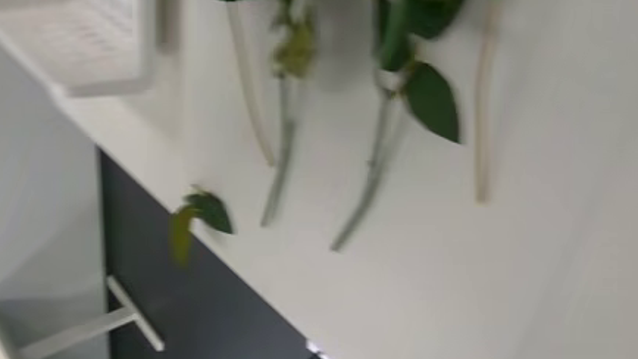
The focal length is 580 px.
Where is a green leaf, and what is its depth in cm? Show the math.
Pixel: (425, 91)
Endpoints: (409, 78), (459, 128)
Apparent size = sqrt((459 - 409)^2 + (128 - 78)^2) = 71 px
Actual size: about 4.7 cm
Distance from the camera = focal length * actual size / apparent size = 580 * 4.7 / 71 = 38.4 cm
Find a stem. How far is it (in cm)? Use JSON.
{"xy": [238, 40], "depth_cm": 52.8}
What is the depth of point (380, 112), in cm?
42.0
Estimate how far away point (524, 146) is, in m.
0.344
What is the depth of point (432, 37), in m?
0.364
